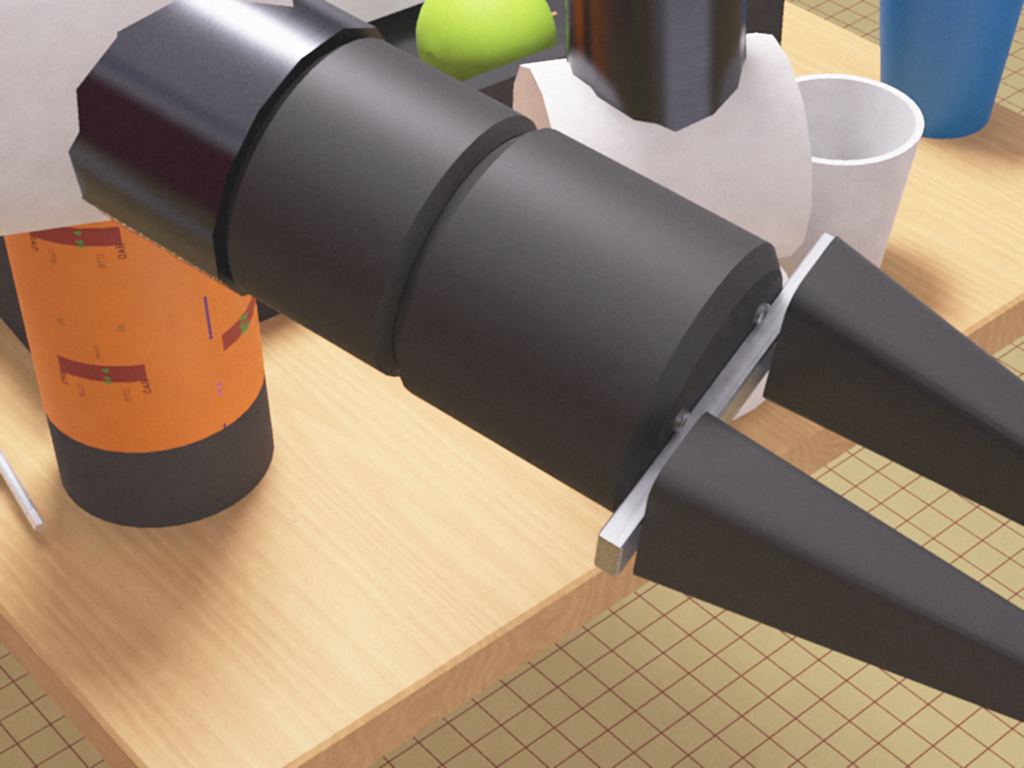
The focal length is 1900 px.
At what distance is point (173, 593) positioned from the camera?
2.362 ft

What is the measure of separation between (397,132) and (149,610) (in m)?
0.356

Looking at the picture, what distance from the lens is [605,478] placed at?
395 mm

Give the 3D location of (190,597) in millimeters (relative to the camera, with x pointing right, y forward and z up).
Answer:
(-122, 718, -81)

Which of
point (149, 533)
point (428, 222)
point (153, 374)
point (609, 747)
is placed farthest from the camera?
point (609, 747)

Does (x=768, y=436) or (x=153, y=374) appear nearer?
(x=153, y=374)

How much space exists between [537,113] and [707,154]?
0.225ft

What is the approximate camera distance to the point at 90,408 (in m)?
0.712

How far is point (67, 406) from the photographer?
28.26 inches

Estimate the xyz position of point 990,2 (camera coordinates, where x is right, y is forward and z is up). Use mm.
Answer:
(226, 897, 180)

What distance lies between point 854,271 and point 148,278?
0.336 m

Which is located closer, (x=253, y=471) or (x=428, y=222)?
(x=428, y=222)

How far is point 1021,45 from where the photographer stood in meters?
2.468

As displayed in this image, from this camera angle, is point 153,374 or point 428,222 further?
point 153,374

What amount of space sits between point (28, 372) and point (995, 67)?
1.587 feet

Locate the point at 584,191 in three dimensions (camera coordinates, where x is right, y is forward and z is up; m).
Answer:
(0.015, 0.398, 0.040)

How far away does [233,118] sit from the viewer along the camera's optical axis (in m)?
0.411

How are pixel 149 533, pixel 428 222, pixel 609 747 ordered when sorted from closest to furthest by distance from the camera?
pixel 428 222, pixel 149 533, pixel 609 747

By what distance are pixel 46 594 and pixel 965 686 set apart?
0.434 meters

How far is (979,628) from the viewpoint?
36.7 centimetres

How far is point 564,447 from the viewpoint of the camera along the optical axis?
0.396m

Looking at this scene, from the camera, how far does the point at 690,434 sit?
38.0cm
